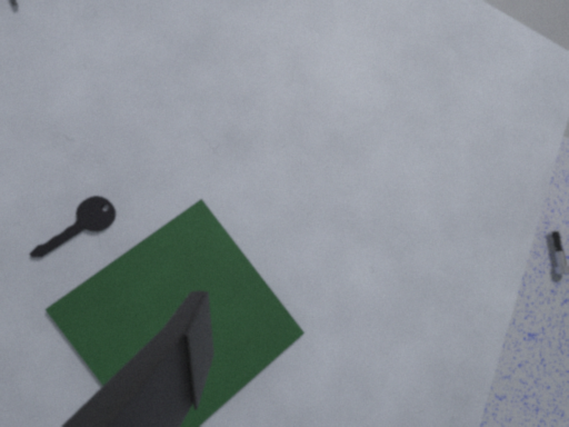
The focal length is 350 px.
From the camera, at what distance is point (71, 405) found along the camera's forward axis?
7.26 inches

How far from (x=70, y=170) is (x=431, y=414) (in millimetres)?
259

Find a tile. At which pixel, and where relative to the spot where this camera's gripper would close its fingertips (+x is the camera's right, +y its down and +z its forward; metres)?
(158, 288), offset (-0.105, 0.013, 0.100)

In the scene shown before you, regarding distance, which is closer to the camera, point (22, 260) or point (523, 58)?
point (22, 260)

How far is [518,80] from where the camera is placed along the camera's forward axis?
267 millimetres

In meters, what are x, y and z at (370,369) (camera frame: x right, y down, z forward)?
(0.052, 0.095, 0.215)

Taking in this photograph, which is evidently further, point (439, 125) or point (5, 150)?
point (439, 125)

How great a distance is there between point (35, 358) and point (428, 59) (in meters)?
0.31

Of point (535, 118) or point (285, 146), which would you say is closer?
point (285, 146)

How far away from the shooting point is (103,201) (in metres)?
0.20

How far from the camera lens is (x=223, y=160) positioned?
21.8cm

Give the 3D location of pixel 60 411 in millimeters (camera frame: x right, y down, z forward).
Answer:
(-116, 103, 183)

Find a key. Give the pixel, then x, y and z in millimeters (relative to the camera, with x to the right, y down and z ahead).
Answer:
(86,219), at (-110, 3, 196)

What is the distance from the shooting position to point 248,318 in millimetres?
203

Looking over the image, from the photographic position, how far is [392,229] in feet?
0.76

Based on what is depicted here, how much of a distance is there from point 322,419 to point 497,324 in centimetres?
13.0

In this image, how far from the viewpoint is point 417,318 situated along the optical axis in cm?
22.5

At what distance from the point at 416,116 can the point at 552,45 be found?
0.457 ft

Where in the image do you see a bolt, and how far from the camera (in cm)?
[559,255], 24.4 cm

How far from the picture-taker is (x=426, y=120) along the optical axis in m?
0.25
